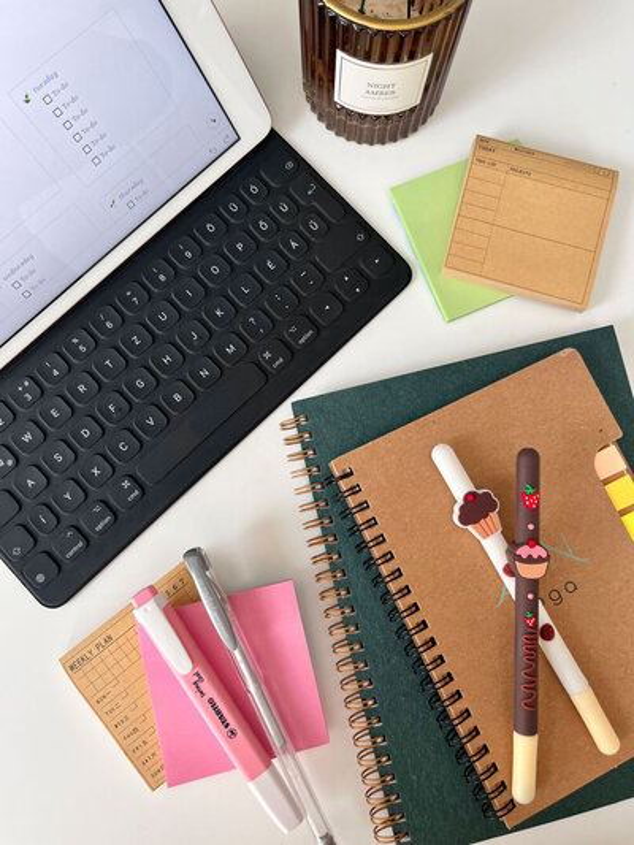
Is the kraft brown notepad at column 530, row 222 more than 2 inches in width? yes
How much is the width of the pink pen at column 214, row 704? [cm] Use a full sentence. The estimated width of the pink pen at column 214, row 704 is 1.5 centimeters.
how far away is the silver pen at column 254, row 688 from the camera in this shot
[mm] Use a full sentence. Seen from the camera, the silver pen at column 254, row 688 lies at a depth of 478 millimeters.
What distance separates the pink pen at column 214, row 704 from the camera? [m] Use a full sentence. The distance between the lens and the pink pen at column 214, row 704 is 0.479 meters.
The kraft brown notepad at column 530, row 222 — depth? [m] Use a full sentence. The kraft brown notepad at column 530, row 222 sits 0.512 meters from the camera.
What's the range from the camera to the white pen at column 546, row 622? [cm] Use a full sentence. The estimated depth of the white pen at column 546, row 622 from the camera is 47.7 centimeters.
